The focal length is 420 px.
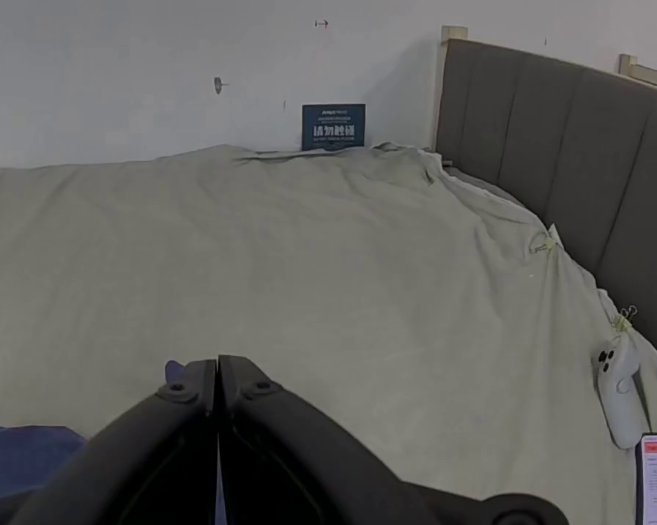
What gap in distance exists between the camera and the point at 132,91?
0.90 m

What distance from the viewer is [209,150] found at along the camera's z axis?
40.09 inches

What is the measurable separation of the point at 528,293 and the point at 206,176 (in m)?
0.67

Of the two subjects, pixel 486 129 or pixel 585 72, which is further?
pixel 486 129

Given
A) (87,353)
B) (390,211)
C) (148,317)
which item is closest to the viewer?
(87,353)

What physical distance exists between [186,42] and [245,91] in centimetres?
19.6

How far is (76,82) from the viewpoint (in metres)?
0.85

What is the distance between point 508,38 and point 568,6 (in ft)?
0.92

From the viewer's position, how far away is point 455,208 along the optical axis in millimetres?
738

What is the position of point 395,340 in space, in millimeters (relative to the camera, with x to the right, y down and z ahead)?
(80, 90, 484)

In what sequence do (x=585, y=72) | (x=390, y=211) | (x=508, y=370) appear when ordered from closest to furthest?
(x=508, y=370)
(x=585, y=72)
(x=390, y=211)

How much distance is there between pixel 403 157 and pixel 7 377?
3.011 ft

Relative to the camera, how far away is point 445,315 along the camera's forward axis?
51.7 cm

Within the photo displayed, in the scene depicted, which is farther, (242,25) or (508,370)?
(242,25)

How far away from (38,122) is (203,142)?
0.47m

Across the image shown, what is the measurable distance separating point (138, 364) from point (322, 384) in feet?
0.65

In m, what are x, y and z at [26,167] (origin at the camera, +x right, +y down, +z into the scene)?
(-0.840, -0.244, 0.930)

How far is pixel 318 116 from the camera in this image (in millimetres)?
1061

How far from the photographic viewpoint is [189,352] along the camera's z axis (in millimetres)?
441

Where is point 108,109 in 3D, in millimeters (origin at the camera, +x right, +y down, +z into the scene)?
(-561, -387, 911)

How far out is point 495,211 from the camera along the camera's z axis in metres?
0.71

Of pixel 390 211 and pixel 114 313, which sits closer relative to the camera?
pixel 114 313

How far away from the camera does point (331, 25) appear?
0.94 metres
